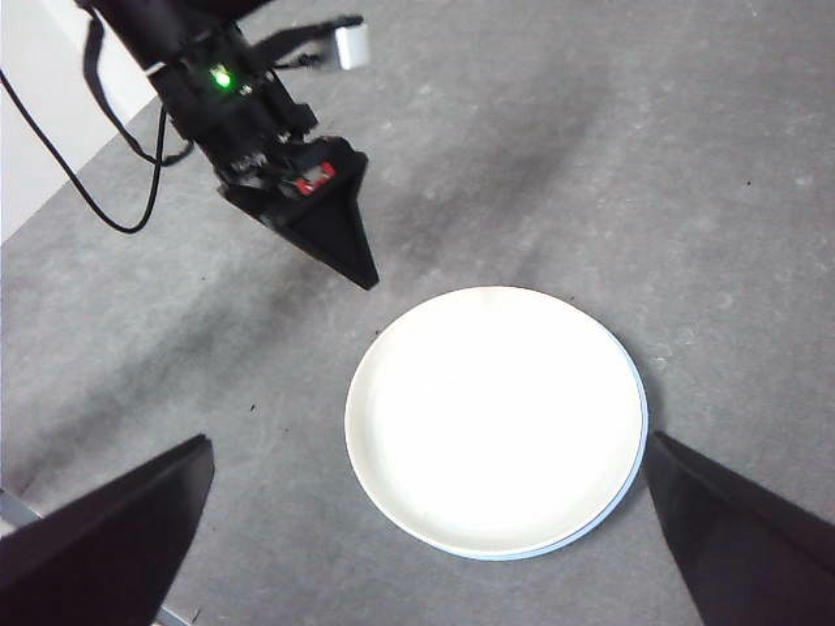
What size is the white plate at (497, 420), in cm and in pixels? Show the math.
Actual span ≈ 20.8 cm
Opposite edges: (346, 423), (647, 423)
Span in pixels = 647 - 346 = 301 px
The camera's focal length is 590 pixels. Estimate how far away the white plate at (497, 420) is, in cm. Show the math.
Distance = focal length * actual span / span in pixels = 590 * 20.8 / 301 = 40.8 cm
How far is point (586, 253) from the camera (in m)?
0.502
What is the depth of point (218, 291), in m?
0.586
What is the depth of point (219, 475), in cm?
46.5
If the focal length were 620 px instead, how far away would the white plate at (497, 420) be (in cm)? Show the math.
Distance = focal length * actual span / span in pixels = 620 * 20.8 / 301 = 42.8 cm
